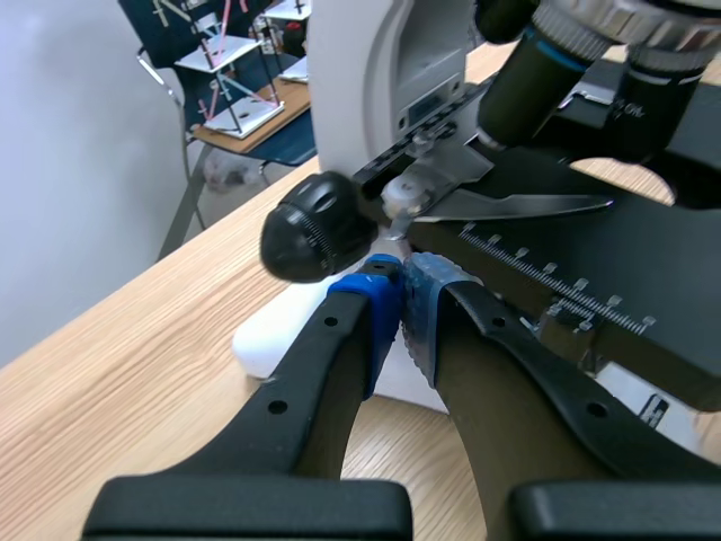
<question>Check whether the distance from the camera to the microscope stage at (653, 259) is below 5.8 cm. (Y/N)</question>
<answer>N</answer>
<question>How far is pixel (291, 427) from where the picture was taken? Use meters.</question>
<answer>About 0.066 m</answer>
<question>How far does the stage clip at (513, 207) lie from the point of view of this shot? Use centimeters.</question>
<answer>About 15.2 cm</answer>
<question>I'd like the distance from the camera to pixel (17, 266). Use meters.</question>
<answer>About 1.037 m</answer>
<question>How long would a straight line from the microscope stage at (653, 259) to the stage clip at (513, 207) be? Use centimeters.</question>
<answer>About 4.5 cm</answer>
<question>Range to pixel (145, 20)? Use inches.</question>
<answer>About 38.4 in</answer>
